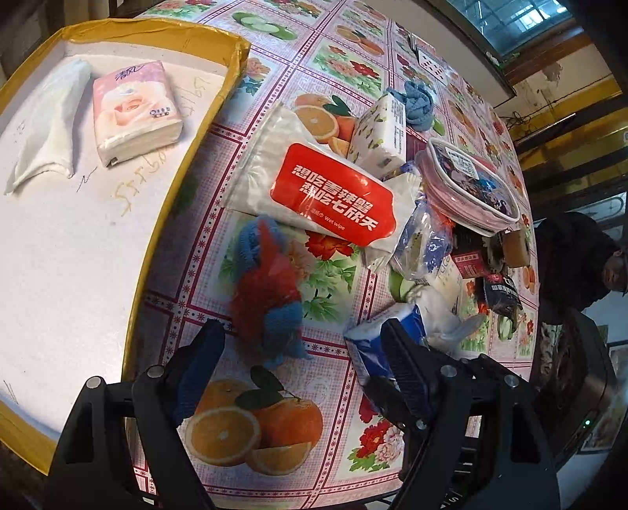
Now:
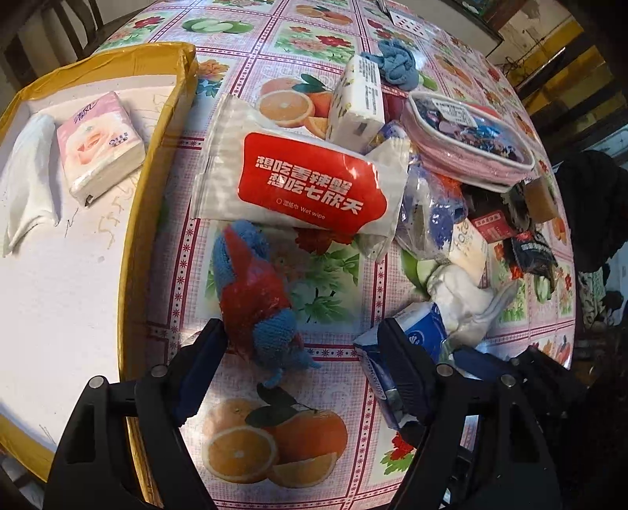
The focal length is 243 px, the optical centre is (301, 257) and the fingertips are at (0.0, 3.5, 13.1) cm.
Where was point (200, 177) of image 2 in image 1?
[239, 171]
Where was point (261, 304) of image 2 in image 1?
[277, 294]
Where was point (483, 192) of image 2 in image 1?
[469, 234]
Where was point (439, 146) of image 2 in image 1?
[448, 191]
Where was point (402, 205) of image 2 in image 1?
[404, 230]
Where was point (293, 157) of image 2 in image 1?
[328, 173]
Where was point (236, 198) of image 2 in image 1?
[268, 197]
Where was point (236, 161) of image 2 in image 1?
[275, 164]
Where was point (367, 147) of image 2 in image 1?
[385, 177]
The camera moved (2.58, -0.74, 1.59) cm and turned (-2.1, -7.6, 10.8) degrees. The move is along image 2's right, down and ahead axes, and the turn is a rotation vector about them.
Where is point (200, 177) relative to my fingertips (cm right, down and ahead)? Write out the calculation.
Match in image 1: (239, 171)
Lens distortion: large, but it has little effect on this depth
With the camera's turn undone = (239, 171) rotated by (2.1, 7.6, -10.8) degrees = (256, 174)
Disparity in x = 256 - 200 = 56 px
Pixels from centre = 256 - 301 = -45 px
Depth = (focal length * move right - pixels from centre * move ahead) / disparity = (243 * 2.58 - (-45) * 1.59) / 56 = (626.94 - (-71.55)) / 56 = 698.49 / 56 = 12.5 cm
Right of the camera ~ -5.8 cm
Down from the camera ~ -4.6 cm
From the fingertips = (right, down, depth) - fingertips = (-5.8, -4.6, 12.5) - (0.0, 3.5, 13.1) = (-5.8, -8.1, -0.6) cm
Between the fingers? no
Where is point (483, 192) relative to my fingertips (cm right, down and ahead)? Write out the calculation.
Match in image 1: (469, 234)
Lens distortion: too large to triangulate
Depth by eye ~ 14.9 cm
Right of the camera ~ 14.6 cm
Down from the camera ~ -5.2 cm
From the fingertips = (right, down, depth) - fingertips = (14.6, -5.2, 14.9) - (0.0, 3.5, 13.1) = (14.6, -8.7, 1.8) cm
Between the fingers? no
